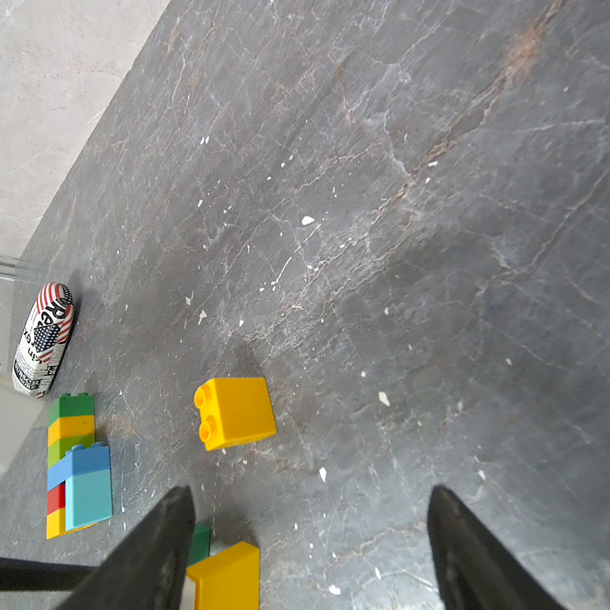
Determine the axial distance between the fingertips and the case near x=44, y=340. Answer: 0.282 meters.
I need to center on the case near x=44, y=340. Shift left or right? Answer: Left.
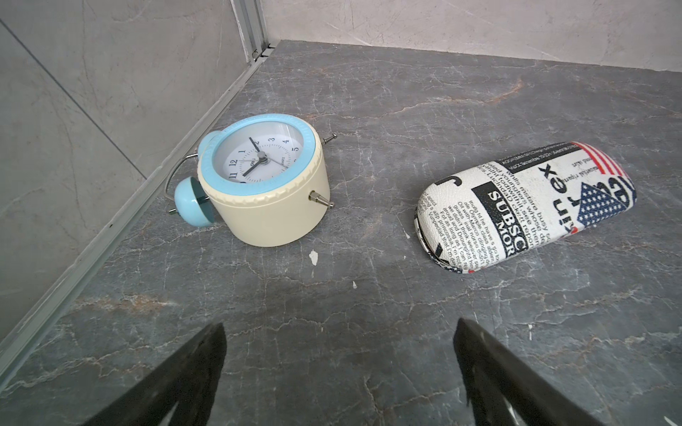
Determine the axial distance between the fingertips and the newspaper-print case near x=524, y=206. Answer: 0.069 meters.
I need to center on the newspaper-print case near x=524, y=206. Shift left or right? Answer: Right.
